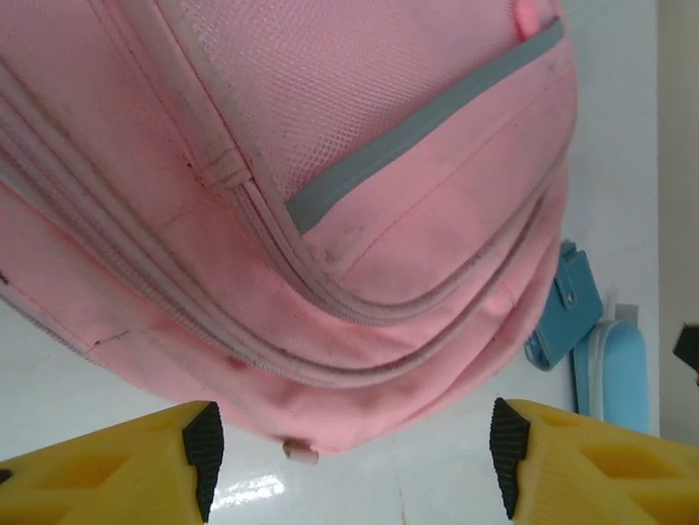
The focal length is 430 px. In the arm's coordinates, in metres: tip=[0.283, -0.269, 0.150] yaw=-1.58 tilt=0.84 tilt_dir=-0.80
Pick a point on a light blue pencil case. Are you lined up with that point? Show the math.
Light blue pencil case: at (609, 366)
Where the gripper would land if it went straight down: (247, 380)
Gap right in the image ~ 0.346 m
Gap up in the image ~ -0.037 m, after correcting for the viewing angle (in raw pixels, the point is above the landing spot)
Image right, in the arm's axes = (cos(yaw), sin(yaw)) = (cos(-1.58), sin(-1.58)) = (-0.009, -1.000)
Image up, in the arm's axes = (-sin(yaw), cos(yaw)) = (1.000, -0.009)
Move = gap right * image right + gap up * image up = 0.346 * (-0.009, -1.000) + (-0.037) * (1.000, -0.009) = (-0.040, -0.346) m
New position = tip + move = (0.283, -0.269) + (-0.040, -0.346) = (0.243, -0.615) m
Length of the move = sqrt((-0.040)**2 + (-0.346)**2) = 0.348 m
Lined up (within 0.02 m)? 0.348 >= 0.02, so no
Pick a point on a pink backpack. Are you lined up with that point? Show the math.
Pink backpack: at (192, 224)
Where the gripper would land if it went straight down: (247, 380)
Gap right in the image ~ -0.022 m
Gap up in the image ~ 0.047 m
Image right, in the arm's axes = (cos(yaw), sin(yaw)) = (cos(-1.58), sin(-1.58)) = (-0.009, -1.000)
Image up, in the arm's axes = (-sin(yaw), cos(yaw)) = (1.000, -0.009)
Move = gap right * image right + gap up * image up = -0.022 * (-0.009, -1.000) + 0.047 * (1.000, -0.009) = (0.047, 0.022) m
New position = tip + move = (0.283, -0.269) + (0.047, 0.022) = (0.330, -0.247) m
Length of the move = sqrt(0.047**2 + 0.022**2) = 0.052 m
Lined up (within 0.02 m)? 0.052 >= 0.02, so no
